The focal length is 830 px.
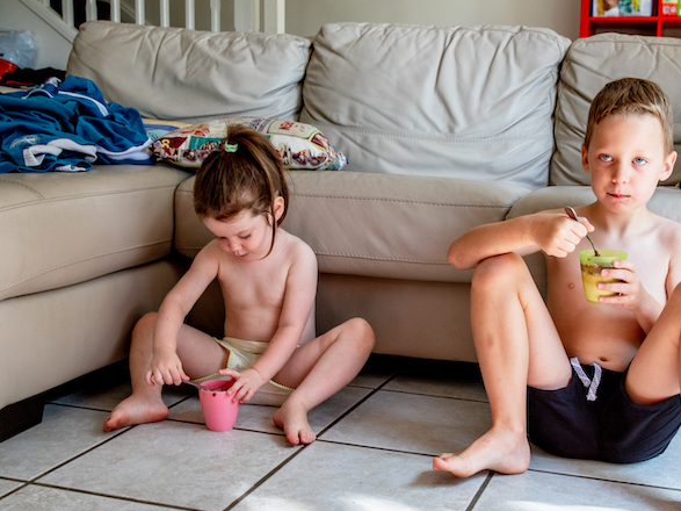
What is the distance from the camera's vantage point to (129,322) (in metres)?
1.87

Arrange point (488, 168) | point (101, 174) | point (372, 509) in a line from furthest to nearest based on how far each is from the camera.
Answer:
1. point (488, 168)
2. point (101, 174)
3. point (372, 509)

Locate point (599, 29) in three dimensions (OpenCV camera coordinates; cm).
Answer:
(135, -118, 426)

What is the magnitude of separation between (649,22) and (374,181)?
2878mm

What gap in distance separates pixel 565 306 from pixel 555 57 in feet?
3.69

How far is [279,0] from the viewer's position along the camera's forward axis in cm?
381

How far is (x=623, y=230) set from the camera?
1399 mm

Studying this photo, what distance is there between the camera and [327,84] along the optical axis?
2492mm

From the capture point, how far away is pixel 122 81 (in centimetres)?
265

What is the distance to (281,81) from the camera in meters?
2.55

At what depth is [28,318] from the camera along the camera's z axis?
63.1 inches

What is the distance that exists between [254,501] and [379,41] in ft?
5.15

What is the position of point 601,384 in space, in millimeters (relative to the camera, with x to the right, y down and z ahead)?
(452, 224, 1391)

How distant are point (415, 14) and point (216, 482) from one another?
3.84 metres

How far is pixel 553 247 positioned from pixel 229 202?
67cm

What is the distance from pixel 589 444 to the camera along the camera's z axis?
4.66 feet

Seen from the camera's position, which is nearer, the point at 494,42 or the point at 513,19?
the point at 494,42

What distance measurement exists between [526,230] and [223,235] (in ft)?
2.11

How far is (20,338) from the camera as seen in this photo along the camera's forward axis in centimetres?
158

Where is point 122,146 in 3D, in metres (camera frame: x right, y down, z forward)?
(-0.53, -0.27, 2.13)

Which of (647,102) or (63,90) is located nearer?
(647,102)

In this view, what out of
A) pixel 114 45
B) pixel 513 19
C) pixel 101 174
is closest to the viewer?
pixel 101 174

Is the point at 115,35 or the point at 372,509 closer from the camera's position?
the point at 372,509
